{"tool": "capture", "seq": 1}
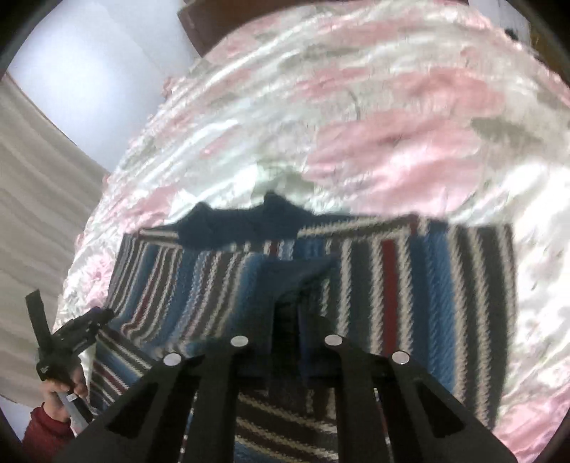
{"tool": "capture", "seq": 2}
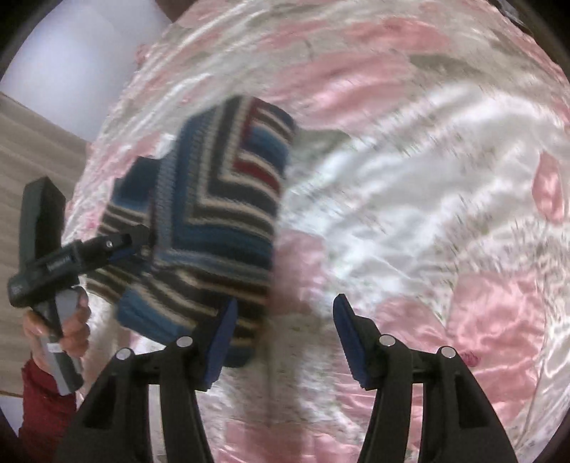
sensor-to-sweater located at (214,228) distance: 176 millimeters.
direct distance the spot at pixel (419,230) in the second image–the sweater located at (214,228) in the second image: 176 millimeters.
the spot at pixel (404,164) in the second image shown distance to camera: 180 millimeters.
